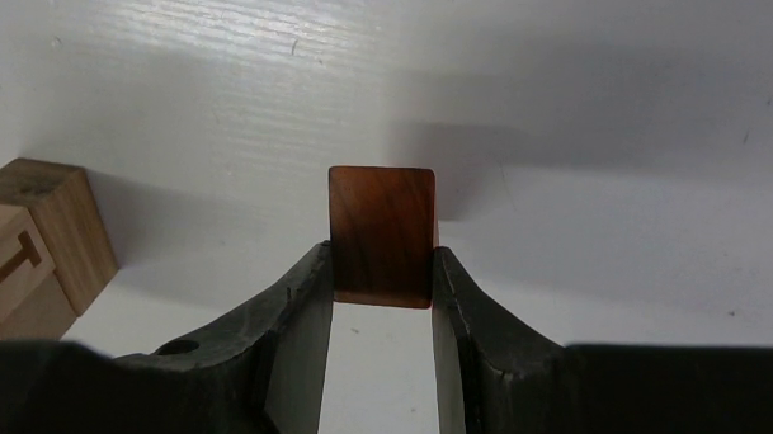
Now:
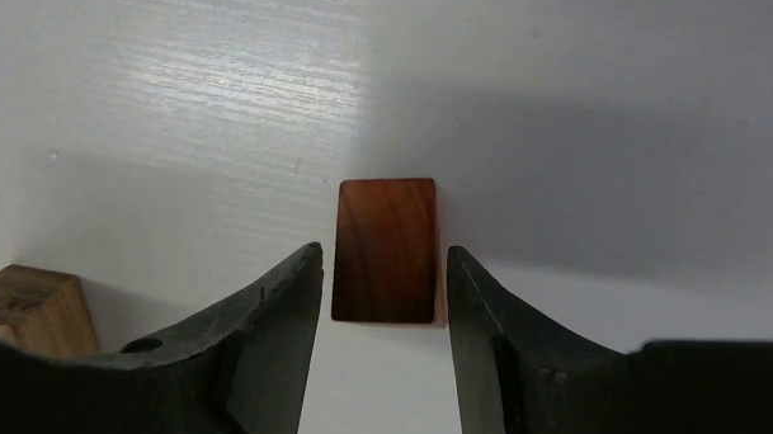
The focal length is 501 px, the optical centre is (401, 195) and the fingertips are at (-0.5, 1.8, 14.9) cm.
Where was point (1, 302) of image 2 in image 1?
[14, 188]
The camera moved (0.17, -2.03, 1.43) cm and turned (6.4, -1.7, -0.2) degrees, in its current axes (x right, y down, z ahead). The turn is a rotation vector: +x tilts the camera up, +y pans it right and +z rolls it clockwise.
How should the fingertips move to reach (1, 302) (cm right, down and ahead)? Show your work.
Same point in image 1: (14, 188)
Lens distortion: small
Without the rotation = (14, 188) rotated by (-6.4, 1.7, 0.2) degrees = (35, 242)
Shift in y = 242 − 302 = -60 px
Pixels from centre = 242 − 195 = 47 px
Depth = (focal length × move down − pixels from centre × move ahead) / shift = (501 × (-2.03) − 47 × 1.43) / (-60) = (-1017.03 − 67.21) / (-60) = -1084.24 / (-60) = 18.1 cm
Right of the camera ≈ -14.6 cm
Down from the camera ≈ 3.9 cm
Offset = (right, down, depth) − fingertips = (-14.6, 3.9, 18.1) − (-0.5, 1.8, 14.9) = (-14.1, 2.1, 3.2) cm
Between the fingers? no
